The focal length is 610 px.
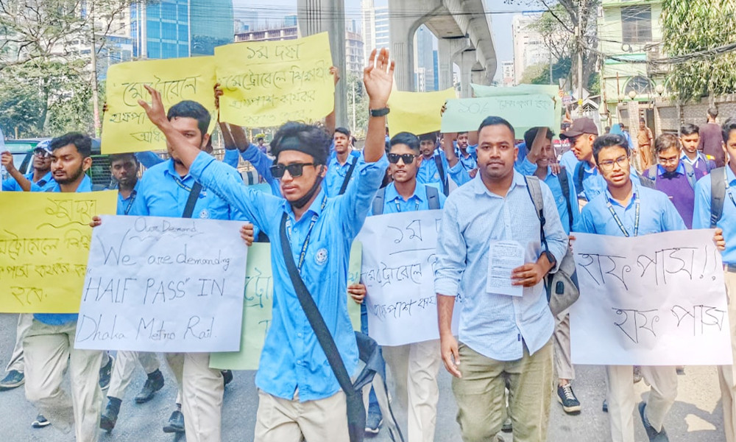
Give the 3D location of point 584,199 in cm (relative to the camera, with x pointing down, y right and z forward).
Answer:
(-21, 208, 582)

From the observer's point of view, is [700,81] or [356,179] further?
[700,81]

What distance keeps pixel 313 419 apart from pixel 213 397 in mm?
1082

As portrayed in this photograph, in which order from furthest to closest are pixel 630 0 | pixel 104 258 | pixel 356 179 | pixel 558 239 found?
pixel 630 0 → pixel 104 258 → pixel 558 239 → pixel 356 179

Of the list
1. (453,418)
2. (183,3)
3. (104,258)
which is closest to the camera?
(104,258)

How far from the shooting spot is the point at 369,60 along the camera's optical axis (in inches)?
98.7

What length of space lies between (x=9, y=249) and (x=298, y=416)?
2327mm

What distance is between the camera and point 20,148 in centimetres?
1070

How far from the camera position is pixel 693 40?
20.8 m

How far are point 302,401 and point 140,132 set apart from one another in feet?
7.11

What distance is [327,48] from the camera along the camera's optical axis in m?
3.85

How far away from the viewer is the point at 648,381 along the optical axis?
3418 mm

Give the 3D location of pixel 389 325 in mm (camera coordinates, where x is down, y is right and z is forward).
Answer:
(609, 127, 3545)

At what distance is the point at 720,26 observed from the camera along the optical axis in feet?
65.0

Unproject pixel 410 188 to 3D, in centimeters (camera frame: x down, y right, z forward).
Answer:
(-20, 27, 385)

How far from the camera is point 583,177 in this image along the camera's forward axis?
517cm

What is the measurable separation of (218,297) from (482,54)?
156 feet

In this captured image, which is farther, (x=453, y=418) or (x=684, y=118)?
(x=684, y=118)

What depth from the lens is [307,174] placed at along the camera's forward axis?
2555 millimetres

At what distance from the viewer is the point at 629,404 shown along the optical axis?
133 inches

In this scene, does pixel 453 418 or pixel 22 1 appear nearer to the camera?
pixel 453 418

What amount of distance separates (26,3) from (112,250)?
19.0 meters

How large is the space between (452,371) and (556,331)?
81.2 inches
